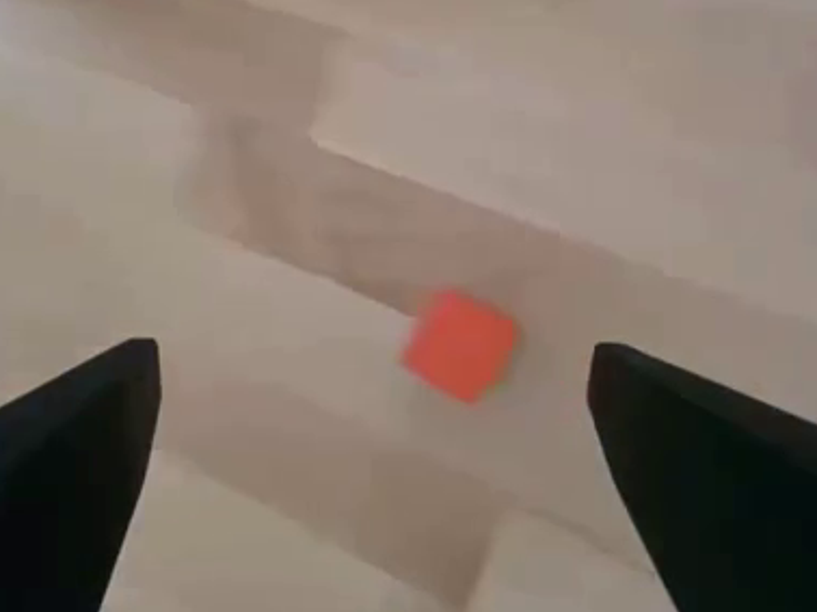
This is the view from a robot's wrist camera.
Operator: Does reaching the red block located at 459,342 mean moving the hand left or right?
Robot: Right.
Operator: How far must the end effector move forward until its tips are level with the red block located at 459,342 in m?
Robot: 0.133 metres.
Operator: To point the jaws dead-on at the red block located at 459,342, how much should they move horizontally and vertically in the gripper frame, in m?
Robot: 0.042 metres right / 0.069 metres down.
